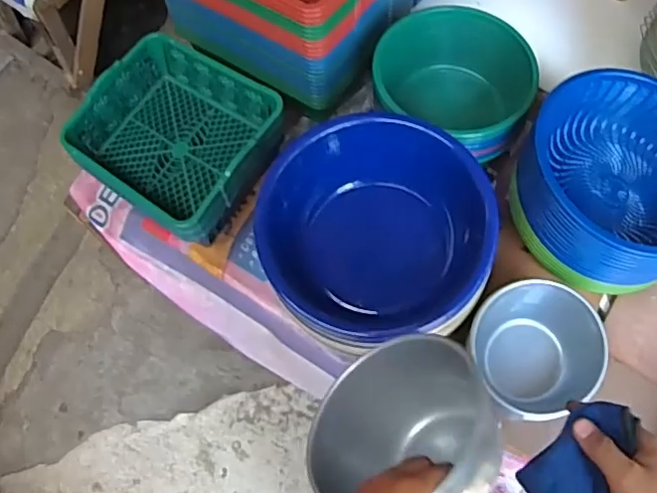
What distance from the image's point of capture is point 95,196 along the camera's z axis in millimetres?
1112

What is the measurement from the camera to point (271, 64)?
0.986 meters

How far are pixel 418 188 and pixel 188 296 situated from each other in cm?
48.6

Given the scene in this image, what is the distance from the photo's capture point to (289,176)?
2.631 feet

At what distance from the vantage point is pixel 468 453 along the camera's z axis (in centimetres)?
48.1

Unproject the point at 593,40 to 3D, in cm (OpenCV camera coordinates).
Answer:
(57.9, -46.5, 122.4)

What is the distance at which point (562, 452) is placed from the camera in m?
0.435

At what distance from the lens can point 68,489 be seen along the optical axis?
4.261 feet

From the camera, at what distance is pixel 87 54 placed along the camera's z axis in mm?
1496

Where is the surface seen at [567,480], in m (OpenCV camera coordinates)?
(0.179, 0.187, 0.429)

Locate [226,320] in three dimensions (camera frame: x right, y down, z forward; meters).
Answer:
(-0.183, 0.130, 1.076)

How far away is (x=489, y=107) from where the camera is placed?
1041 millimetres

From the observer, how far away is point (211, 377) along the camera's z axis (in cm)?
140.9
